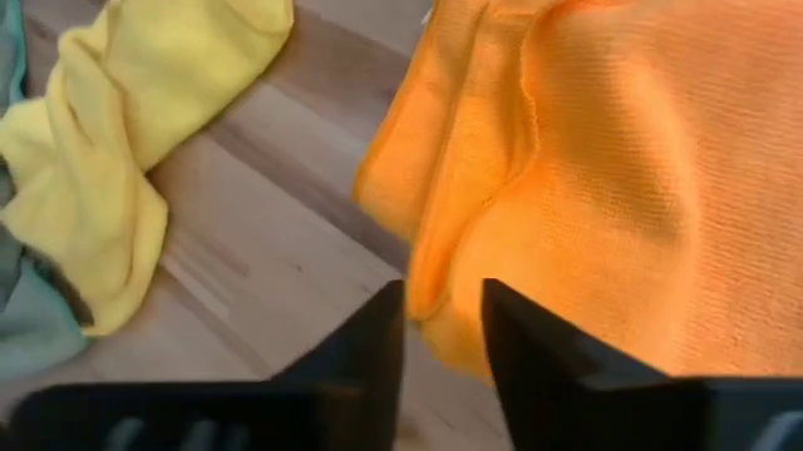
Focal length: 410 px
Operator: How big is the sideways gap from the hand to the orange microfiber towel seen at (581,173), and which way in cm? Round it.
Robot: 5 right
Operator: How should I move, left or right, to get my gripper in line with the yellow towel seen at (154,68)?
Robot: left
Operator: how far forward along the tool axis is the yellow towel seen at (154,68) relative to the finger tips
Use cm. Round it. Digits only.
Robot: 14
Operator: I need the approach-axis distance from the fingertips to the orange microfiber towel seen at (581,173). Use cm. Round it. Digits only.
Robot: 5
Operator: Which direction, up or down in its own view, must the hand go to point right at the orange microfiber towel seen at (581,173)?
Robot: up
